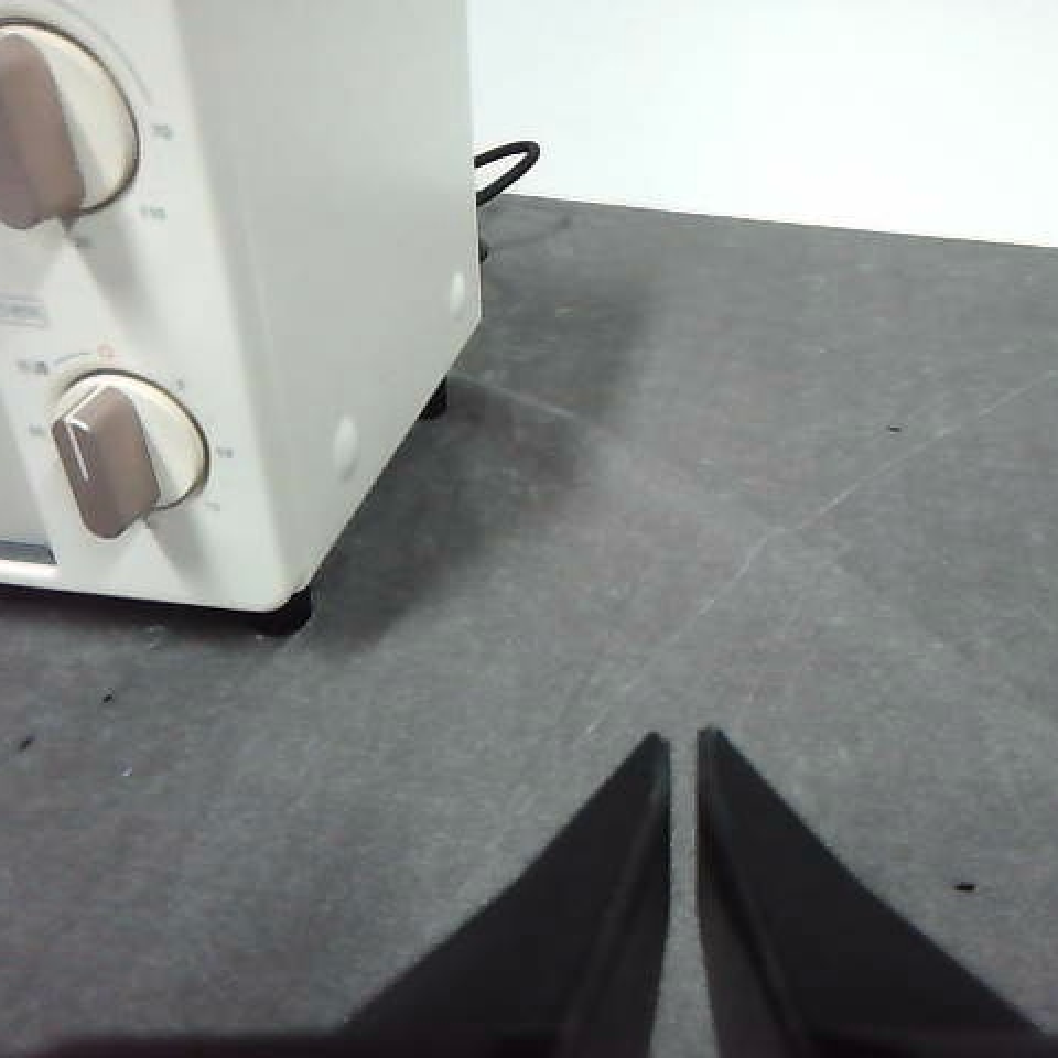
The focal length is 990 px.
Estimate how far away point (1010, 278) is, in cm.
62.1
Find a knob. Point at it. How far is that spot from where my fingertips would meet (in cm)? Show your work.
Where the fingertips would meet: pixel (687, 764), depth ≈ 12.3 cm
Knob: pixel (128, 446), depth ≈ 23.3 cm
Ahead = object depth − fingertip depth = 23.3 − 12.3 = 11.0 cm
Right of the fingertips ≈ -12.9 cm
Down from the fingertips ≈ -4.8 cm
Distance = √(ahead² + right² + down²) = √(11.0² + (-12.9)² + (-4.8)²) = 17.6 cm
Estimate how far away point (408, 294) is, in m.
0.330
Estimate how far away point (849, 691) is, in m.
0.301
